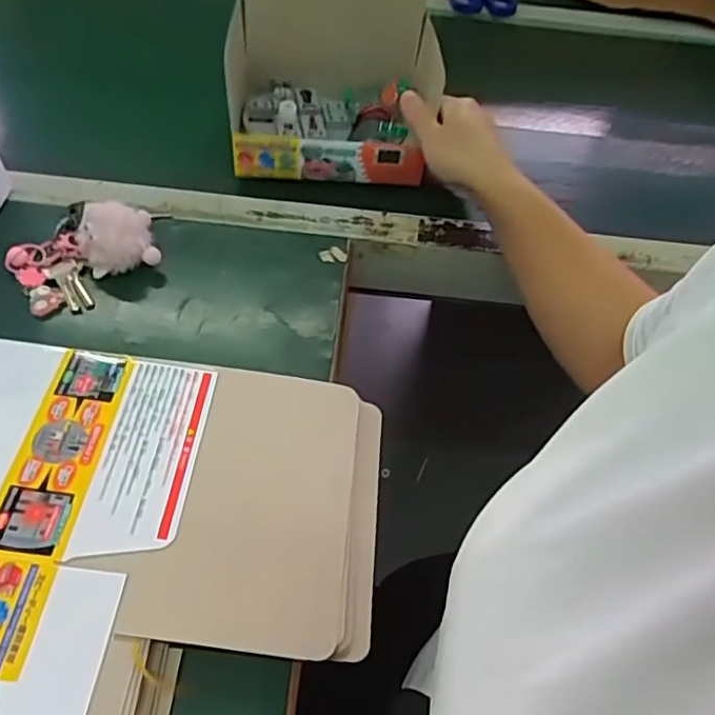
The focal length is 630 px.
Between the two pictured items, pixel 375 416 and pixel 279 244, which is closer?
pixel 375 416

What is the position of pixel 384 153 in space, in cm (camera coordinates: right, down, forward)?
(2.4, -18.0, 55.9)

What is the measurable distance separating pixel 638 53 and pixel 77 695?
928 millimetres

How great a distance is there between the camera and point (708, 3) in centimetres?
89.4

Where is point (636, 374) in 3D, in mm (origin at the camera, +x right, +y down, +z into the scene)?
(113, 7, 256)

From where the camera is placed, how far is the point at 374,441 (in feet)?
1.388

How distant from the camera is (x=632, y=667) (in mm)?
198

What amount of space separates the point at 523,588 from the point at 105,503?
0.762 feet

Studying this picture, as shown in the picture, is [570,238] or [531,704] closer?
[531,704]

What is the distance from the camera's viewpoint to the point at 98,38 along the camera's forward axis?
92.1 cm

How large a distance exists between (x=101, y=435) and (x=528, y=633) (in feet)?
0.879

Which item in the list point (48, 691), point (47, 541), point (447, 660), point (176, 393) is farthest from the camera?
point (176, 393)

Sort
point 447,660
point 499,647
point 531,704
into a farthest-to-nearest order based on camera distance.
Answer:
1. point 447,660
2. point 499,647
3. point 531,704

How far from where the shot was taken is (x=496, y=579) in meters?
0.257

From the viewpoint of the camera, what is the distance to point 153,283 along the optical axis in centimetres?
48.8

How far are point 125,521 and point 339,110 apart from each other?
0.444 meters

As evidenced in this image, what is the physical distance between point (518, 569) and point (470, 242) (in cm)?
34.8

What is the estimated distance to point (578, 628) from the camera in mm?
216

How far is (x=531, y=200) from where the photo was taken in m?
0.482

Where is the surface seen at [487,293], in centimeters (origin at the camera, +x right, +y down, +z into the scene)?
(11.6, -5.8, 57.0)

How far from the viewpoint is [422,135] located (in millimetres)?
537

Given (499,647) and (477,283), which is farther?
(477,283)

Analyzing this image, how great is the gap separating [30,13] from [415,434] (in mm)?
966
